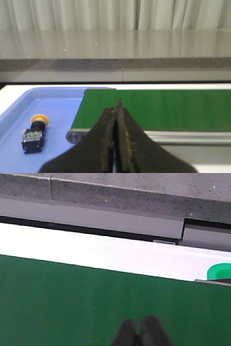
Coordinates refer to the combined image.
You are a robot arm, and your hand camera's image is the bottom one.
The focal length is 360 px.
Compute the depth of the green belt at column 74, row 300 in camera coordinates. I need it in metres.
roughly 0.392 metres
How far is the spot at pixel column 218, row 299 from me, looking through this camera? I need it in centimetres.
roughly 40.4 centimetres
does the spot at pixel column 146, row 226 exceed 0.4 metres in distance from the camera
yes
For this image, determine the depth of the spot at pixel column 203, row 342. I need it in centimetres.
roughly 35.2 centimetres
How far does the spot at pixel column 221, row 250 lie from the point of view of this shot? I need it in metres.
roughly 0.616 metres
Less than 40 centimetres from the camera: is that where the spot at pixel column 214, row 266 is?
no
